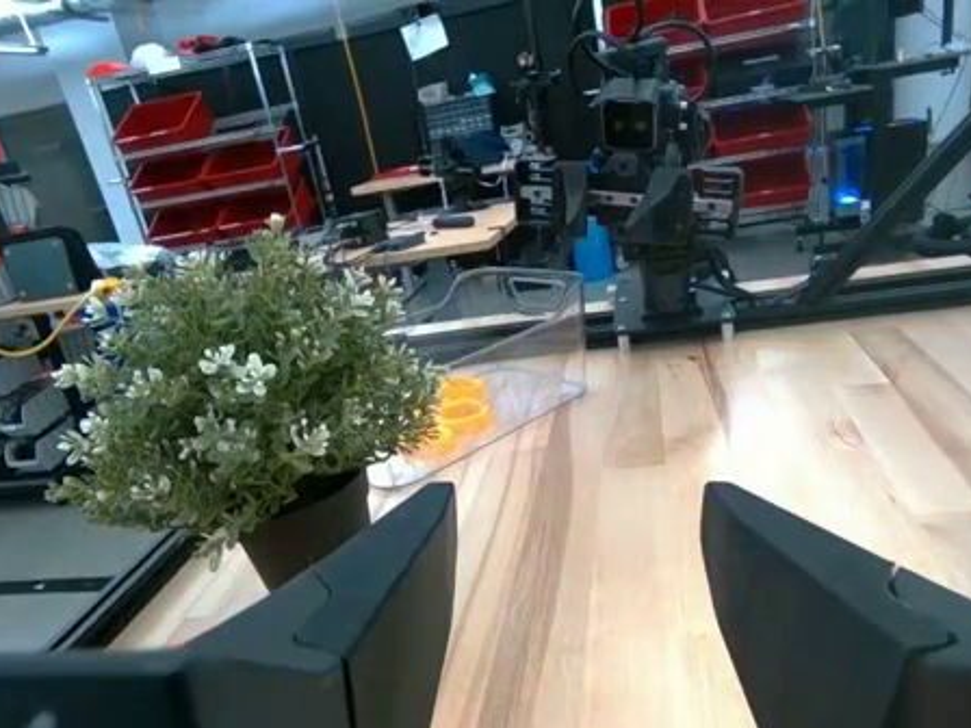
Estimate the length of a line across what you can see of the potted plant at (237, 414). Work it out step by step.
Real span ≈ 15.7 cm
Edge pixels: (182, 527), (315, 256)
Apparent span = sqrt((315 - 182)^2 + (527 - 256)^2) = 302 px
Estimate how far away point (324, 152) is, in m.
4.421
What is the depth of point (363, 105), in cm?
432.2
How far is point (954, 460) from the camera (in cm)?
45.4
